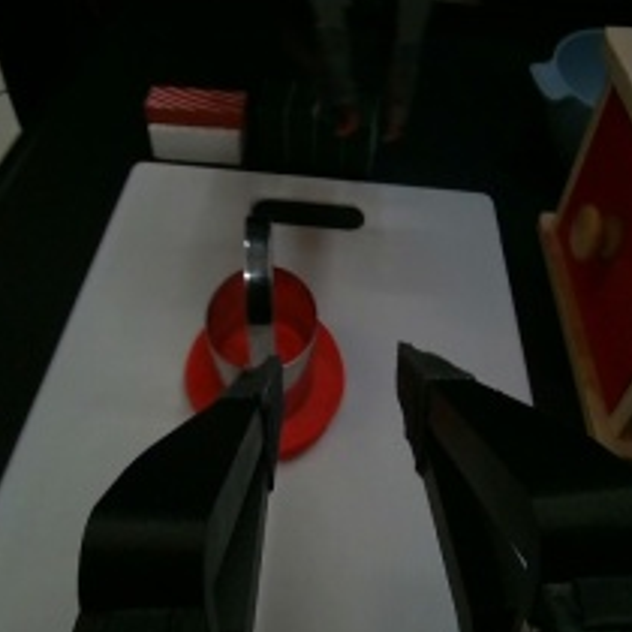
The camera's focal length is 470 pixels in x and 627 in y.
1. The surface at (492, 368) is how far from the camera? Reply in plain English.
About 27.5 centimetres.
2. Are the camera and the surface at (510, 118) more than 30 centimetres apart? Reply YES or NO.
YES
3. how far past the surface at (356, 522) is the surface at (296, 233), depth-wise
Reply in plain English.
About 11.4 centimetres further away.
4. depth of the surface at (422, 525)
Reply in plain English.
It's about 22.3 centimetres away.
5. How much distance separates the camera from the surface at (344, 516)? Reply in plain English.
Maybe 22.5 centimetres.
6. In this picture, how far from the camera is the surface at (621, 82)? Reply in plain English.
Close to 25.1 centimetres.
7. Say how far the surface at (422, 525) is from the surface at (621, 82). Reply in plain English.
approx 20.5 centimetres
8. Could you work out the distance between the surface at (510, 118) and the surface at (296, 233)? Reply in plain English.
The distance is about 23.5 centimetres.
